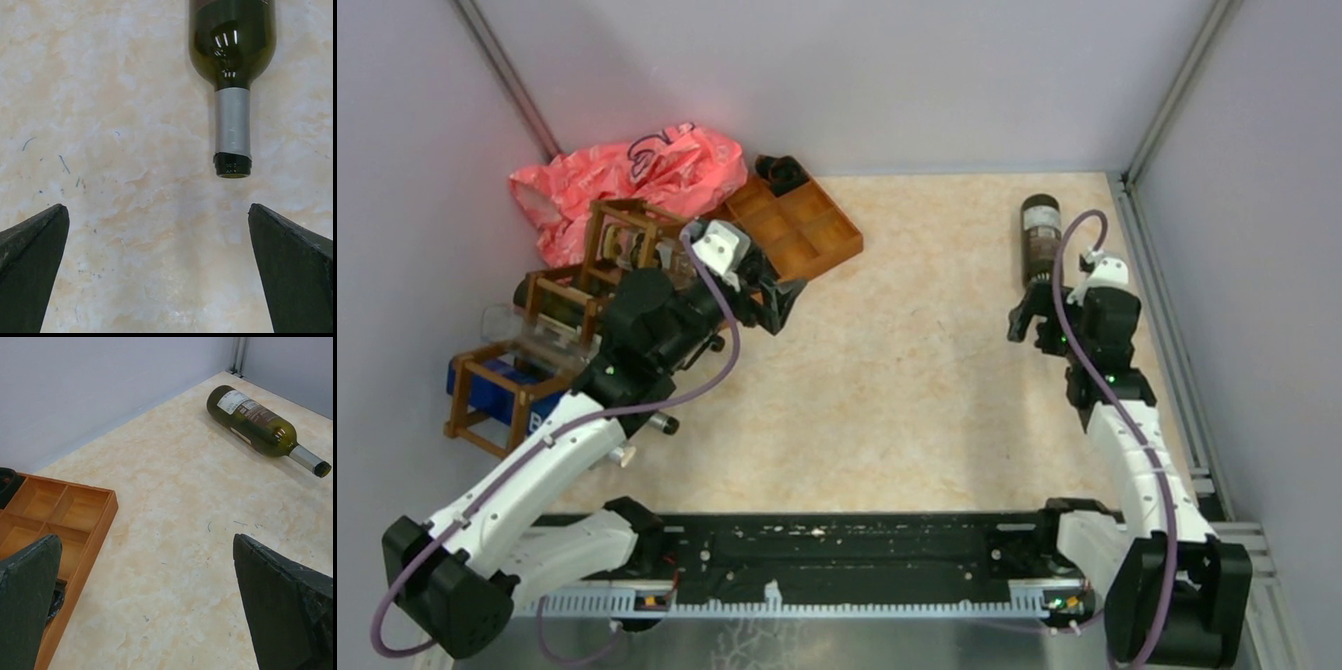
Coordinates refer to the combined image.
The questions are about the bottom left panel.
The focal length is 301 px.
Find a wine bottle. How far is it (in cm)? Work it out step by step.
Pixel: (252, 412)
Endpoints: (209, 396), (328, 472)
Size in the image = √((328 − 209)² + (472 − 396)²) = 141 px
Real size ≈ 29.3 cm
Depth = focal length × real size ÷ size in the image = 301 × 29.3 ÷ 141 = 62.5 cm
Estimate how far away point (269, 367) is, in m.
0.807
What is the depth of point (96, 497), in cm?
53.8
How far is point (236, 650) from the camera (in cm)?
39.2
